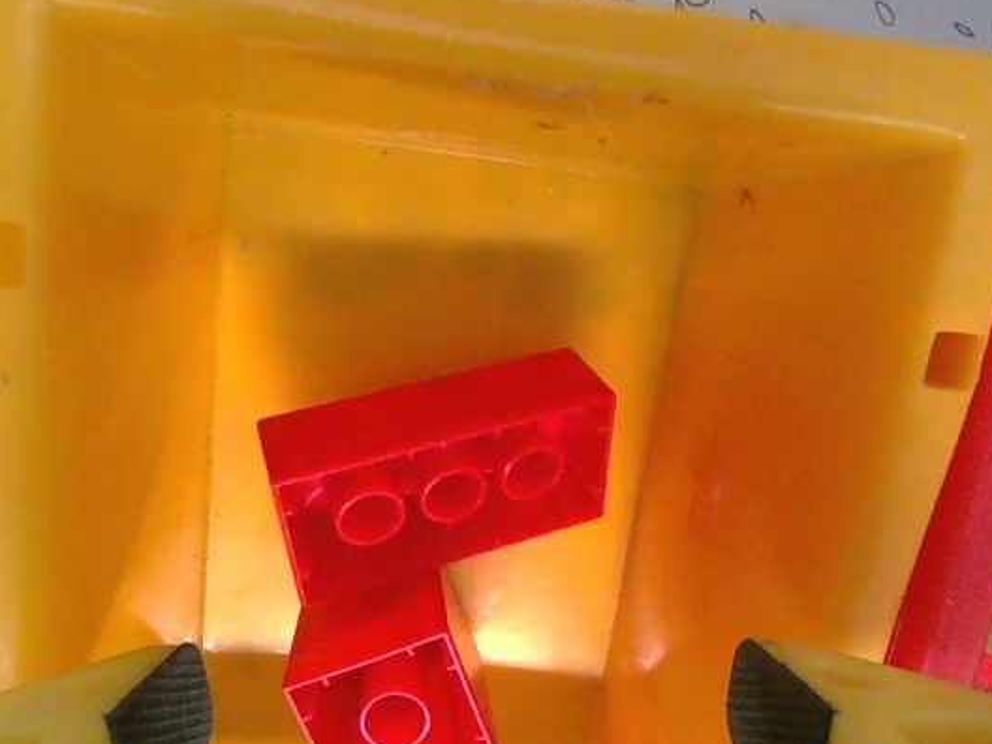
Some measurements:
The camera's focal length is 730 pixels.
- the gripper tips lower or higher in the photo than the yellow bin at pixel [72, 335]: lower
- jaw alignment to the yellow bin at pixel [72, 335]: 46 mm to the left, 43 mm up
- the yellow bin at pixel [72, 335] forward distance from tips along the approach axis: 11 mm
